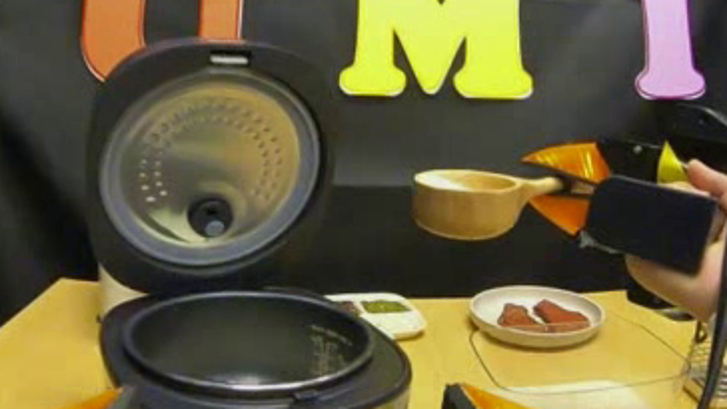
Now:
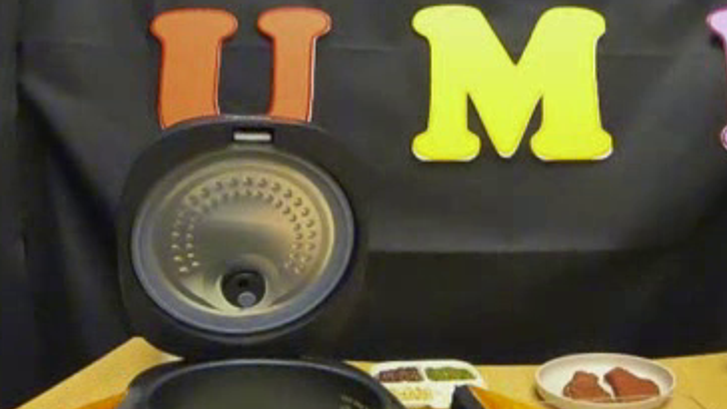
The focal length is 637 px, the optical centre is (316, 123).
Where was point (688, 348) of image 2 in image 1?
[607, 282]
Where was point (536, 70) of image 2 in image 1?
[461, 11]
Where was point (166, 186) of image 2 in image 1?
[138, 112]
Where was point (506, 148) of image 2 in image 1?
[430, 85]
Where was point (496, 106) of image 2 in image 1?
[421, 44]
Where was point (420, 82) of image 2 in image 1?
[347, 18]
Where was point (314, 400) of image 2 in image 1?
[282, 329]
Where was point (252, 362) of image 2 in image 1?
[227, 294]
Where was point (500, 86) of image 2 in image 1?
[425, 25]
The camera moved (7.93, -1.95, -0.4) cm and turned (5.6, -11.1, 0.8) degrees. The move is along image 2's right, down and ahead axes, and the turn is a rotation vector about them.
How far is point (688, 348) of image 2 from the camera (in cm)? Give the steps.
In image 1: (607, 282)
Lens distortion: too large to triangulate
Depth ~ 91.9 cm
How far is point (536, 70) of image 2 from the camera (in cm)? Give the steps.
In image 1: (461, 11)
Lens distortion: too large to triangulate
Depth ~ 100.2 cm
